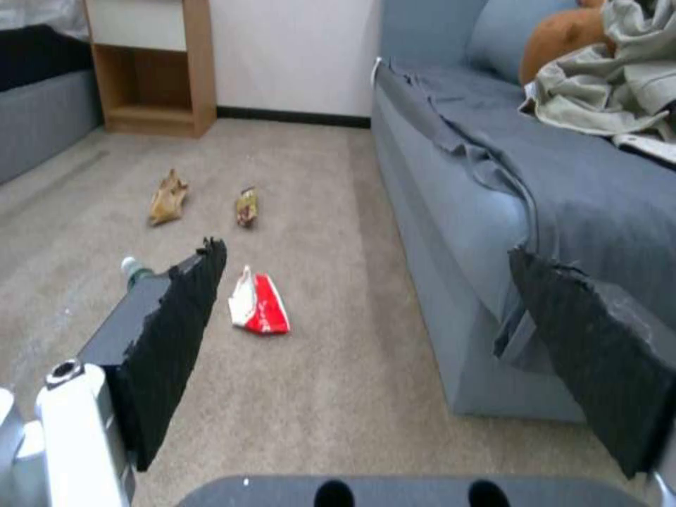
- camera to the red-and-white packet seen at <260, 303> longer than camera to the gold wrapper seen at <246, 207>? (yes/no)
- no
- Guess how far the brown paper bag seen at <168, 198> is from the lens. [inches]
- Along the camera's viewing axis, the brown paper bag seen at <168, 198> is 39.3 inches out.
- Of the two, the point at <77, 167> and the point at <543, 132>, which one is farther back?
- For the point at <77, 167> versus the point at <543, 132>, the deeper object is the point at <77, 167>.
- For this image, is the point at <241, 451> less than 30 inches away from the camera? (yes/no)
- yes
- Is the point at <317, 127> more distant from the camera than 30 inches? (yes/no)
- yes
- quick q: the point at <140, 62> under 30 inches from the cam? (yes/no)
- no
